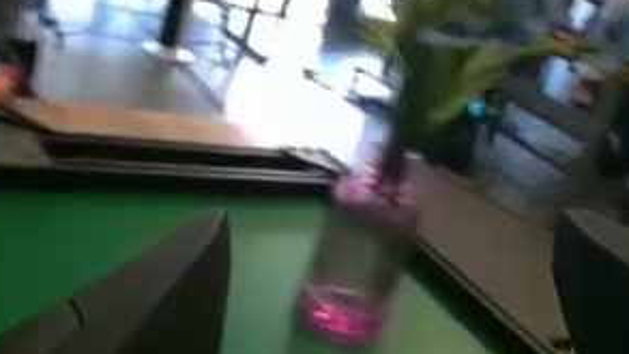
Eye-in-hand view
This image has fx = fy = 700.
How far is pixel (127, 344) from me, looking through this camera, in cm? Approximately 6.7 cm.
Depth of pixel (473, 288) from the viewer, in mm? It's roughly 555 mm from the lens.
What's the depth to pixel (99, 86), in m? About 3.139 m from the camera.
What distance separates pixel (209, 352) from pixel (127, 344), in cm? It's about 2.9 cm.
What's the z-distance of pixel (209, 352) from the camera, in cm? Maybe 9.5 cm.
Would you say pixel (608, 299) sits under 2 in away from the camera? No
